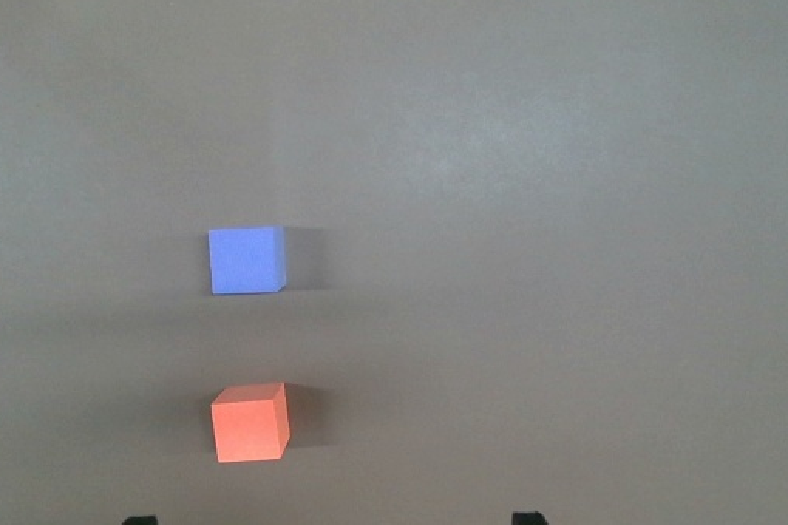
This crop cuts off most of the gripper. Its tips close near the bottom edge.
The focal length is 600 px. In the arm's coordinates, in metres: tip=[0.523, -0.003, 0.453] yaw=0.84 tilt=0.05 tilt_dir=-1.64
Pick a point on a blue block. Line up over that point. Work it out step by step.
Blue block: at (246, 254)
Going straight down, the gripper lands at: (379, 300)
Gap right in the picture ≈ -0.119 m
Gap up in the picture ≈ 0.052 m
Picture right, in the arm's axes = (cos(yaw), sin(yaw)) = (cos(0.84), sin(0.84)) = (0.667, 0.745)
Picture up, in the arm's axes = (-sin(yaw), cos(yaw)) = (-0.745, 0.667)
Move = gap right × picture right + gap up × picture up = -0.119 × (0.667, 0.745) + 0.052 × (-0.745, 0.667) = (-0.118, -0.054) m
Target = tip + move = (0.523, -0.003) + (-0.118, -0.054) = (0.405, -0.057) m
Length of the move = √((-0.118)² + (-0.054)²) = 0.130 m
Lined up already (within 0.02 m)? 0.130 ≥ 0.02, so no
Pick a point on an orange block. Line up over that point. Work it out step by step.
Orange block: at (251, 416)
Going straight down, the gripper lands at: (379, 300)
Gap right in the picture ≈ -0.124 m
Gap up in the picture ≈ -0.106 m
Picture right, in the arm's axes = (cos(yaw), sin(yaw)) = (cos(0.84), sin(0.84)) = (0.667, 0.745)
Picture up, in the arm's axes = (-sin(yaw), cos(yaw)) = (-0.745, 0.667)
Move = gap right × picture right + gap up × picture up = -0.124 × (0.667, 0.745) + (-0.106) × (-0.745, 0.667) = (-0.004, -0.163) m
Target = tip + move = (0.523, -0.003) + (-0.004, -0.163) = (0.519, -0.166) m
Length of the move = √((-0.004)² + (-0.163)²) = 0.163 m
Lined up already (within 0.02 m)? 0.163 ≥ 0.02, so no
